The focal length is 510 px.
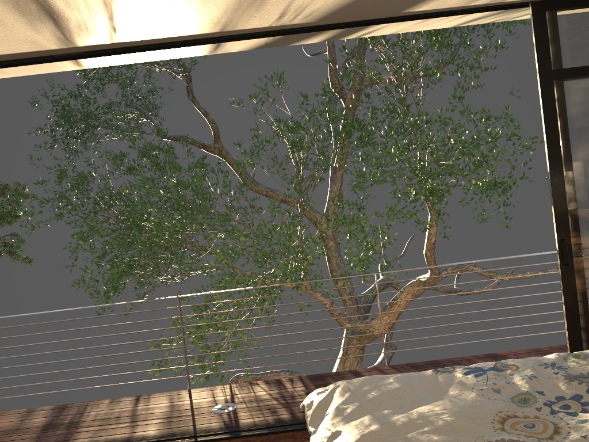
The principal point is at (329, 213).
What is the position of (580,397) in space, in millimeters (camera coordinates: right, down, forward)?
(902, 664, 1831)

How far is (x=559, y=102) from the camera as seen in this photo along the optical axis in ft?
10.4

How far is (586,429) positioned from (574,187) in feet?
6.33

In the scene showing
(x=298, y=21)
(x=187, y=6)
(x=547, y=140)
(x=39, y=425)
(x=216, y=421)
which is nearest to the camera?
(x=187, y=6)

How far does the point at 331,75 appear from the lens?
11.0m

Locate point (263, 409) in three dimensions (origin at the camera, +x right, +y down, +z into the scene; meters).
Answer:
(-0.47, 1.37, 3.56)

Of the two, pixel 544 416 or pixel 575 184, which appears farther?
pixel 575 184

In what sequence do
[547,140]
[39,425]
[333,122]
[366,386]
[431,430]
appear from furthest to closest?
1. [333,122]
2. [39,425]
3. [547,140]
4. [366,386]
5. [431,430]

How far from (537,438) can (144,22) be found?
2.48 m

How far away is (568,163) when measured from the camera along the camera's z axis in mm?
3167

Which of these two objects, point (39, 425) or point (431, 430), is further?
point (39, 425)

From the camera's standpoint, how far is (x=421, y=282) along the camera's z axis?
10364 mm

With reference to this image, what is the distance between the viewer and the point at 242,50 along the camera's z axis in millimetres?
3876

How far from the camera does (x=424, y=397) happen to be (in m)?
2.02

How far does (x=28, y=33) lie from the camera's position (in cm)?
252

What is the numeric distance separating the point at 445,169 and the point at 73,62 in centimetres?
537

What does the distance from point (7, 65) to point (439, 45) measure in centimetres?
565

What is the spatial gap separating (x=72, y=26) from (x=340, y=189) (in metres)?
10.0

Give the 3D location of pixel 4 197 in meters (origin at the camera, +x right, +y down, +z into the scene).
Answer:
(-13.35, -0.64, 20.87)

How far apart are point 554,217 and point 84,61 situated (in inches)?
130

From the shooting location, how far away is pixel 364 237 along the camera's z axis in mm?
7210

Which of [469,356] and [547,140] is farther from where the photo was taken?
[469,356]

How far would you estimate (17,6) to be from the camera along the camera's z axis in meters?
2.04
